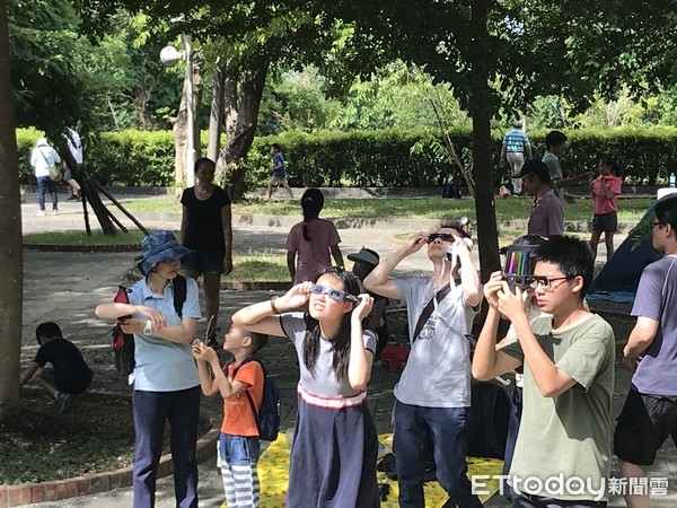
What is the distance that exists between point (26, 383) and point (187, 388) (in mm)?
3242

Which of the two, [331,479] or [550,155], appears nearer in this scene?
[331,479]

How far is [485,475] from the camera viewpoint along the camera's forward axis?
20.0ft

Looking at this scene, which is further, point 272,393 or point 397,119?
point 397,119

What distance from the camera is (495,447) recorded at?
6109mm

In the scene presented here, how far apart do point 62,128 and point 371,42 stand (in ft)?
26.4

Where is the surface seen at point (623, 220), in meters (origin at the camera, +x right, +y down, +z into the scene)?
(5.57, -0.65, 20.58)

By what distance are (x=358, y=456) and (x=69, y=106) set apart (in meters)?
12.7

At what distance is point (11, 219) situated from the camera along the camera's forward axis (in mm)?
7191

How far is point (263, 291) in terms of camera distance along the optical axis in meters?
14.0

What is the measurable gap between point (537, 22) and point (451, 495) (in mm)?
6705

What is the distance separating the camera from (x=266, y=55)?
11609 mm

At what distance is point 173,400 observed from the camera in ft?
18.0

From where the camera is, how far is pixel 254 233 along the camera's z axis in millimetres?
21984

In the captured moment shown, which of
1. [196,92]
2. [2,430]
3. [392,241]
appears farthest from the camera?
[196,92]

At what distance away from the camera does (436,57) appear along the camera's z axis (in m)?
8.05

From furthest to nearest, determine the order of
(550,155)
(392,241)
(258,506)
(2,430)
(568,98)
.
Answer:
(392,241)
(550,155)
(568,98)
(2,430)
(258,506)

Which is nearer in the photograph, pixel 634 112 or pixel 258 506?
pixel 258 506

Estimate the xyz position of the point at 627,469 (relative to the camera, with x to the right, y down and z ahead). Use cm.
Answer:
(145, 107, 526)

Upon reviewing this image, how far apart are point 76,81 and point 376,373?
339 inches

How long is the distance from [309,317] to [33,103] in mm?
12127

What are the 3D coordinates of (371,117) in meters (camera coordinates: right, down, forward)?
(1.31, -5.36, 41.47)

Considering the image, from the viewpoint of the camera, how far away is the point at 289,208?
25.5 metres
